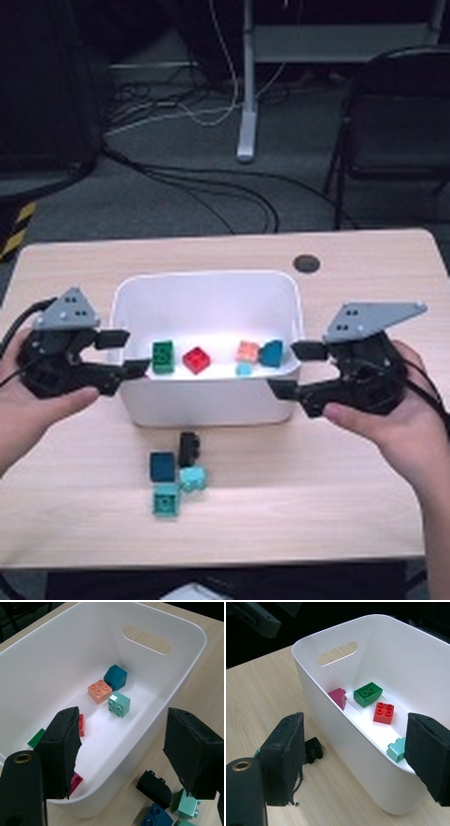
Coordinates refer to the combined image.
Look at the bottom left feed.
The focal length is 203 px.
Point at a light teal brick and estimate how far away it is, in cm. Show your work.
Location: (119, 704)
Edges: (108, 698), (127, 709)
Apparent span = sqrt((127 - 108)^2 + (709 - 698)^2) = 22 px
Actual span ≈ 3.6 cm
Depth = focal length * actual span / apparent span = 203 * 3.6 / 22 = 33.2 cm
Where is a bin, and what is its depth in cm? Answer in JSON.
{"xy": [24, 672], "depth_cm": 26.7}
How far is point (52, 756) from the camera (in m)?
0.071
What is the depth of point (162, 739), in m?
0.325
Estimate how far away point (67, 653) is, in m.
0.315
